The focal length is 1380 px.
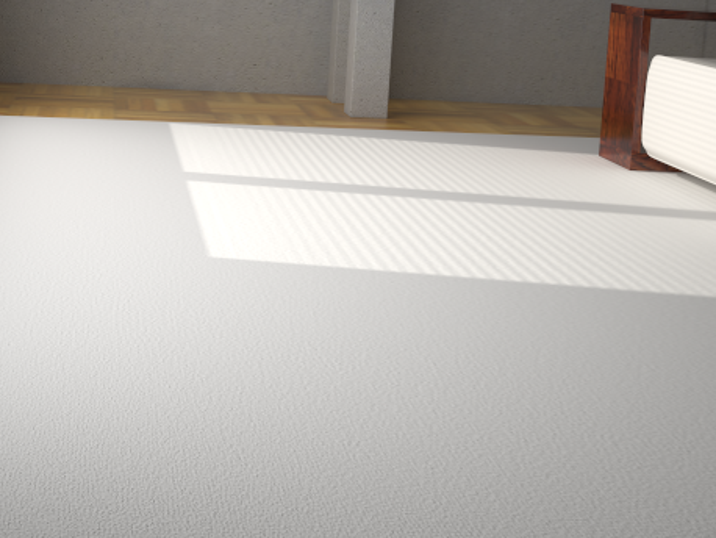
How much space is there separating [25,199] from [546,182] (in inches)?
83.4

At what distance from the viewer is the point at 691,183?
19.1ft

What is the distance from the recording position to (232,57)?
26.3ft

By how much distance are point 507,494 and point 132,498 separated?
632 millimetres

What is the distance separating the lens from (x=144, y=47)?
791 cm

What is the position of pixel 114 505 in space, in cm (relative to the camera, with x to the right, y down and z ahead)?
(-39, 37, 230)

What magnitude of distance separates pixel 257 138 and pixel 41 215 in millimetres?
2015

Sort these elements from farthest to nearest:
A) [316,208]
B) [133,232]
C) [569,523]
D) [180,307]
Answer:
1. [316,208]
2. [133,232]
3. [180,307]
4. [569,523]

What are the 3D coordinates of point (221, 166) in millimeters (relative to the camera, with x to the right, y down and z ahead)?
(-544, -408, 5501)

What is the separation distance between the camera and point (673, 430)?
280 cm

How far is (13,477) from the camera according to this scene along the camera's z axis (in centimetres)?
238

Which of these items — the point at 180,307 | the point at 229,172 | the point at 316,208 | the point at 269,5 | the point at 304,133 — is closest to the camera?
the point at 180,307

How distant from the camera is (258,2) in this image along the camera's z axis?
7.95 meters

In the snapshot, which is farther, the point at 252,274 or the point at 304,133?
the point at 304,133

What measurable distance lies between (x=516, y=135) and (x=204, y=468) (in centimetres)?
473

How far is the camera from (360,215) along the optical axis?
15.5 ft

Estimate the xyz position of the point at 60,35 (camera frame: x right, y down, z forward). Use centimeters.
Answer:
(-170, -133, 781)

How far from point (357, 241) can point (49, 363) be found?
1.51 metres

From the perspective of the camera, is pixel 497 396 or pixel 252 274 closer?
pixel 497 396

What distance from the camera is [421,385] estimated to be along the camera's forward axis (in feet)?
9.78

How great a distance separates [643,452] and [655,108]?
11.2 ft

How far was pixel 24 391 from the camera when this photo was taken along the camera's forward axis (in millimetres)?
2797

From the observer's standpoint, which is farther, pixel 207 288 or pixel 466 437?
pixel 207 288
